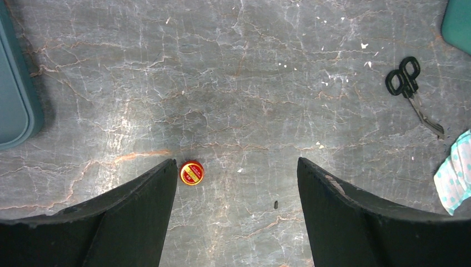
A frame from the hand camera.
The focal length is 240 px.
**Question:** how much do we shift the wrist sideways to center the fingers on the tiny round red tin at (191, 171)
Round it. Reply in plain English.
**Answer:** Close to 5 centimetres left.

**Question:** remaining fingertip advance to the tiny round red tin? Round it. Reply in plain English.
**Answer:** 5 centimetres forward.

